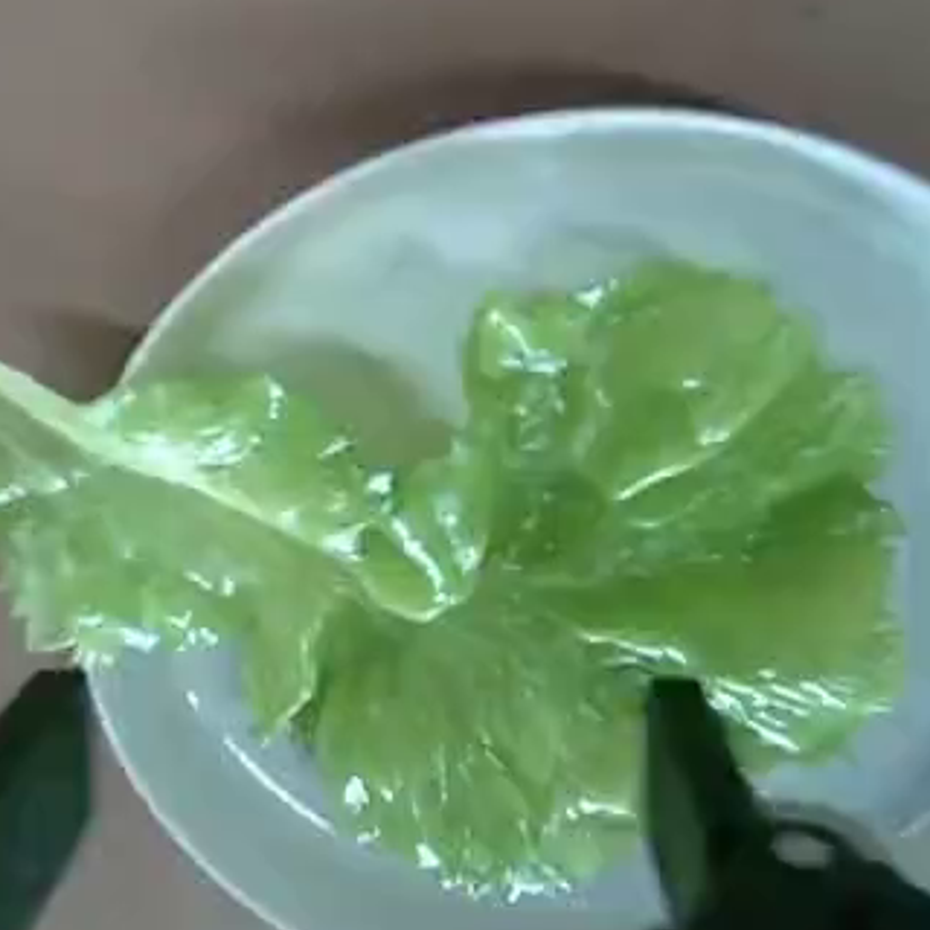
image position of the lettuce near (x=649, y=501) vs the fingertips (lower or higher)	higher
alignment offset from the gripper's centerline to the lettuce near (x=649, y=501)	4.4 cm to the right, 2.0 cm up
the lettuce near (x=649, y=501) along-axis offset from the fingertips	3.5 cm
